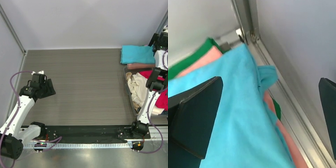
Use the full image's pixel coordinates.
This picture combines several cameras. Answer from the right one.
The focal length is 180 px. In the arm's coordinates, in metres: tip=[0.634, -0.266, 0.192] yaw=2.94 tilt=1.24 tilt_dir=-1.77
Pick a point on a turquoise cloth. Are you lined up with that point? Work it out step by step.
Turquoise cloth: at (231, 115)
Spot straight below the gripper: (270, 101)
Error right in the image ≈ -0.050 m
Error up in the image ≈ -0.021 m
Image right, in the arm's axes = (cos(yaw), sin(yaw)) = (cos(2.94), sin(2.94)) = (-0.980, 0.200)
Image up, in the arm's axes = (-sin(yaw), cos(yaw)) = (-0.200, -0.980)
Move = error right × image right + error up × image up = -0.050 × (-0.980, 0.200) + (-0.021) × (-0.200, -0.980) = (0.053, 0.011) m
Goal = tip + move = (0.634, -0.266) + (0.053, 0.011) = (0.687, -0.255) m
Length of the move = √(0.053² + 0.011²) = 0.054 m
Lined up (within 0.02 m)? 0.054 ≥ 0.02, so no
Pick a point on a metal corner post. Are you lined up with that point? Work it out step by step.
Metal corner post: at (238, 13)
Spot straight below the gripper: (270, 101)
Error right in the image ≈ -0.049 m
Error up in the image ≈ 0.123 m
Image right, in the arm's axes = (cos(yaw), sin(yaw)) = (cos(2.94), sin(2.94)) = (-0.980, 0.200)
Image up, in the arm's axes = (-sin(yaw), cos(yaw)) = (-0.200, -0.980)
Move = error right × image right + error up × image up = -0.049 × (-0.980, 0.200) + 0.123 × (-0.200, -0.980) = (0.023, -0.130) m
Goal = tip + move = (0.634, -0.266) + (0.023, -0.130) = (0.657, -0.396) m
Length of the move = √(0.023² + (-0.130)²) = 0.132 m
Lined up (within 0.02 m)? 0.132 ≥ 0.02, so no
